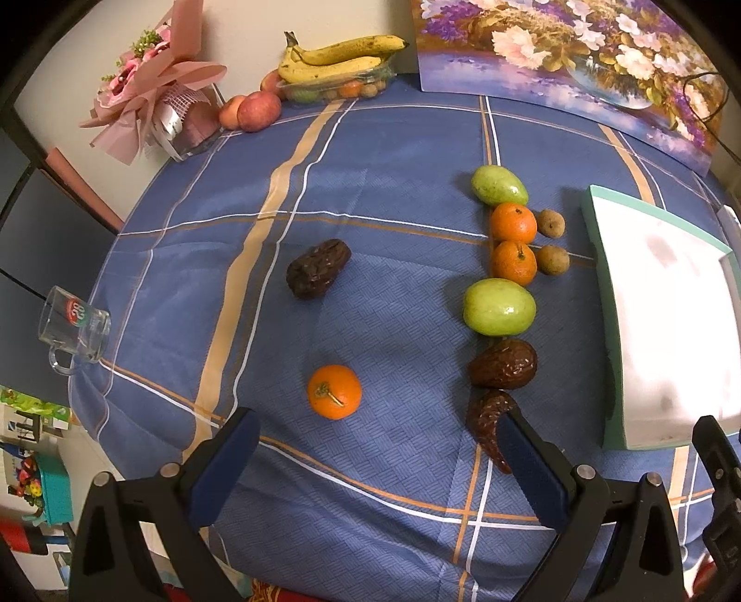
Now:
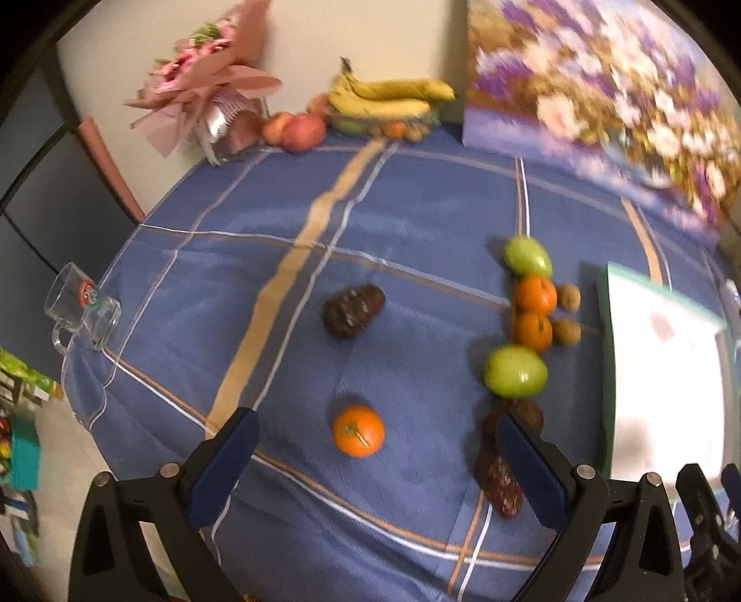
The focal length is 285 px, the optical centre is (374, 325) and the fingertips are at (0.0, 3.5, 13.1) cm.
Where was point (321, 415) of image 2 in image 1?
[297, 381]
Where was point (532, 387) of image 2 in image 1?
[519, 322]
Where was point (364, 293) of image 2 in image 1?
[326, 247]
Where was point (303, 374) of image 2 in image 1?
[277, 342]
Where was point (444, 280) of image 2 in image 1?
[411, 224]
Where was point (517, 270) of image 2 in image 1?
[489, 200]
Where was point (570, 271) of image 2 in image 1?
[550, 197]
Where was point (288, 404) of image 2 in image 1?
[266, 375]
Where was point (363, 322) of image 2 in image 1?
[327, 277]
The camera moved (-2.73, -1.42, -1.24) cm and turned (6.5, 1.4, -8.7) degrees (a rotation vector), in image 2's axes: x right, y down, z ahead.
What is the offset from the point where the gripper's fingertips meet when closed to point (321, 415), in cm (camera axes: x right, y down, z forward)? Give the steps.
Match in image 1: (297, 381)
Lens distortion: small
Corrected for the turn = (297, 381) rotated by (-6.5, -1.4, 8.7) degrees = (277, 402)
Parallax in x = 277 - 321 = -44 px
Pixels from centre = 277 - 374 = -97 px
Depth = (focal length * move right - pixels from centre * move ahead) / parallax = (285 * (-2.73) - (-97) * (-1.24)) / (-44) = (-778.05 - 120.28) / (-44) = -898.33 / (-44) = 20.4 cm
Right of the camera: about -4.0 cm
Down from the camera: about 6.8 cm
Offset = (right, down, depth) - fingertips = (-4.0, 6.8, 20.4) - (0.0, 3.5, 13.1) = (-4.0, 3.3, 7.3) cm
Between the fingers? no
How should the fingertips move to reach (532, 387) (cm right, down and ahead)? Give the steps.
Match in image 1: (519, 322)
Lens distortion: too large to triangulate
Estimated depth: about 17.4 cm
Right of the camera: about 11.0 cm
Down from the camera: about 4.3 cm
Offset = (right, down, depth) - fingertips = (11.0, 4.3, 17.4) - (0.0, 3.5, 13.1) = (11.0, 0.8, 4.3) cm
Between the fingers? no
